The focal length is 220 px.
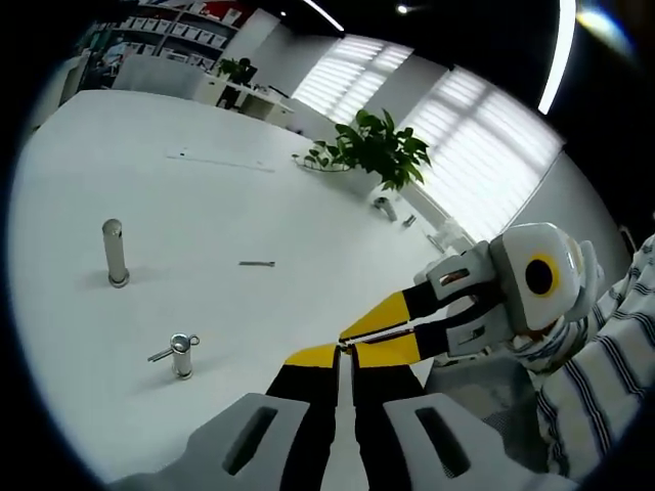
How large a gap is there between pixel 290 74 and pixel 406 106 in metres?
2.781

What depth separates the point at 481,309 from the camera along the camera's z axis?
13.9cm

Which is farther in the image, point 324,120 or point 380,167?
point 324,120

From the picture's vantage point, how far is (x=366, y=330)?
0.130 m

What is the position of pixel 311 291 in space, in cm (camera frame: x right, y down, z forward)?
(-4.2, 5.7, 30.0)

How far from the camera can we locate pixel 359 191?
86.4 cm

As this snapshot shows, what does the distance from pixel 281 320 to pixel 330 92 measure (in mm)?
3805

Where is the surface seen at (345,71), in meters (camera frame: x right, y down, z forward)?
(0.062, -2.998, 2.721)

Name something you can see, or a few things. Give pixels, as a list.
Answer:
- thin wire cotter pin (163, 355)

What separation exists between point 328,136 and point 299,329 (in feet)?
10.722

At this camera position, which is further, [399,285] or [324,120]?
[324,120]

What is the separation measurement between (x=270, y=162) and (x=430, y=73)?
2900 millimetres

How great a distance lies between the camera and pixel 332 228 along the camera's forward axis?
19.34 inches

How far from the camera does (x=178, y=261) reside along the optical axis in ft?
0.625

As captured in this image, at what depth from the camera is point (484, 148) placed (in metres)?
1.868

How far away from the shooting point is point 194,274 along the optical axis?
19.7cm

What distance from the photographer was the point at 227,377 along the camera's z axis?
14.5 cm

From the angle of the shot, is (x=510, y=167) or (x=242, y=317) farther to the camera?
(x=510, y=167)
